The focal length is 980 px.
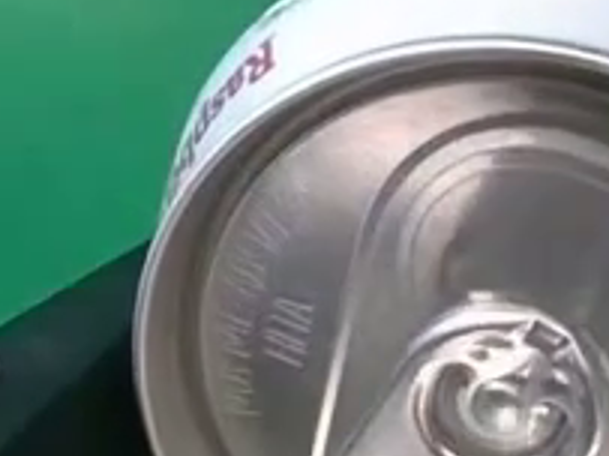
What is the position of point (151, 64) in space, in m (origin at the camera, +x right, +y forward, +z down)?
(-0.034, 0.225, -0.037)

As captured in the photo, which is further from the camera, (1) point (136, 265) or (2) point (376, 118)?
(1) point (136, 265)

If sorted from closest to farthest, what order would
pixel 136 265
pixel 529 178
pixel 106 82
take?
pixel 529 178 → pixel 136 265 → pixel 106 82

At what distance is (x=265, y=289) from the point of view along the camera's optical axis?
0.083 m

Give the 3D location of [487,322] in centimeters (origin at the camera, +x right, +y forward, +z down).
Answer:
(1.4, 7.6, 0.7)

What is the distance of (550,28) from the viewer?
0.069 m

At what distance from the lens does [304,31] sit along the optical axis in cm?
7.7

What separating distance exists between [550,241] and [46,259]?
7.50 inches

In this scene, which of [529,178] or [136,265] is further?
[136,265]

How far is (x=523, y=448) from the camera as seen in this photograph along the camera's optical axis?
0.079m

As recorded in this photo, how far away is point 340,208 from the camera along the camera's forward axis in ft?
0.259

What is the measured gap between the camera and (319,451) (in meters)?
0.085

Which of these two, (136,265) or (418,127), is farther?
(136,265)

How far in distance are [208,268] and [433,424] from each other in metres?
0.022

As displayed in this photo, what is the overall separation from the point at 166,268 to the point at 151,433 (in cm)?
1.3

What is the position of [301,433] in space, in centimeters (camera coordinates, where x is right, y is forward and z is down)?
(0.0, 8.6, 1.7)

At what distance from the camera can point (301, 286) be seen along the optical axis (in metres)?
0.082

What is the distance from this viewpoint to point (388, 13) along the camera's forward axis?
73mm

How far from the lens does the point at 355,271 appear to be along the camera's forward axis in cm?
8.0

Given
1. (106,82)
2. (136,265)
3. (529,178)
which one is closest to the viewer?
(529,178)

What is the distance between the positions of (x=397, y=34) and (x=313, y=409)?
0.033m

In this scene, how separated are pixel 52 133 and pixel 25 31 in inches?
0.96
